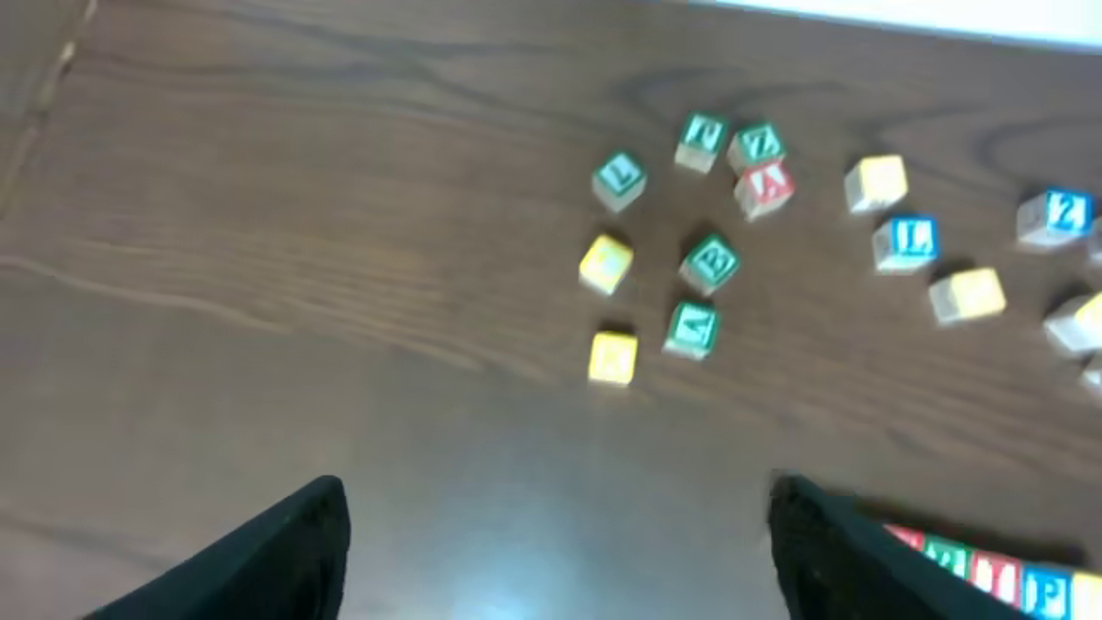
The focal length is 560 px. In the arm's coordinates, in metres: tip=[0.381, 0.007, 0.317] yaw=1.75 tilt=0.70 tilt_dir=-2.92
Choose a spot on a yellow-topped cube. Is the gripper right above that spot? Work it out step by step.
Yellow-topped cube: at (606, 260)
Spot straight below the gripper: (567, 461)
Error right in the picture: about 0.029 m
Error up in the picture: about 0.144 m
Picture right, in the arm's axes = (cos(yaw), sin(yaw)) = (cos(1.75), sin(1.75)) = (-0.178, 0.984)
Picture up, in the arm's axes = (-sin(yaw), cos(yaw)) = (-0.984, -0.178)
Move = error right * picture right + error up * picture up = 0.029 * (-0.178, 0.984) + 0.144 * (-0.984, -0.178) = (-0.147, 0.003) m
New position = tip + move = (0.381, 0.007) + (-0.147, 0.003) = (0.234, 0.010) m
Length of the move = sqrt((-0.147)^2 + 0.003^2) = 0.147 m
Lined up (within 0.02 m)? 0.147 >= 0.02, so no
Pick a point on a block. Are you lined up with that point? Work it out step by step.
Block: at (879, 174)
Spot straight below the gripper: (567, 461)
Error right in the picture: about 0.232 m
Error up in the picture: about 0.208 m
Picture right, in the arm's axes = (cos(yaw), sin(yaw)) = (cos(1.75), sin(1.75)) = (-0.178, 0.984)
Picture up, in the arm's axes = (-sin(yaw), cos(yaw)) = (-0.984, -0.178)
Move = error right * picture right + error up * picture up = 0.232 * (-0.178, 0.984) + 0.208 * (-0.984, -0.178) = (-0.246, 0.191) m
New position = tip + move = (0.381, 0.007) + (-0.246, 0.191) = (0.135, 0.198) m
Length of the move = sqrt((-0.246)^2 + 0.191^2) = 0.311 m
Lined up (within 0.02 m)? 0.311 >= 0.02, so no
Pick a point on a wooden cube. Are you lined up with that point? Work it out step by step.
Wooden cube: at (622, 174)
Spot straight below the gripper: (567, 461)
Error right in the picture: about 0.042 m
Error up in the picture: about 0.212 m
Picture right, in the arm's axes = (cos(yaw), sin(yaw)) = (cos(1.75), sin(1.75)) = (-0.178, 0.984)
Picture up, in the arm's axes = (-sin(yaw), cos(yaw)) = (-0.984, -0.178)
Move = error right * picture right + error up * picture up = 0.042 * (-0.178, 0.984) + 0.212 * (-0.984, -0.178) = (-0.216, 0.004) m
New position = tip + move = (0.381, 0.007) + (-0.216, 0.004) = (0.165, 0.011) m
Length of the move = sqrt((-0.216)^2 + 0.004^2) = 0.216 m
Lined up (within 0.02 m)? 0.216 >= 0.02, so no
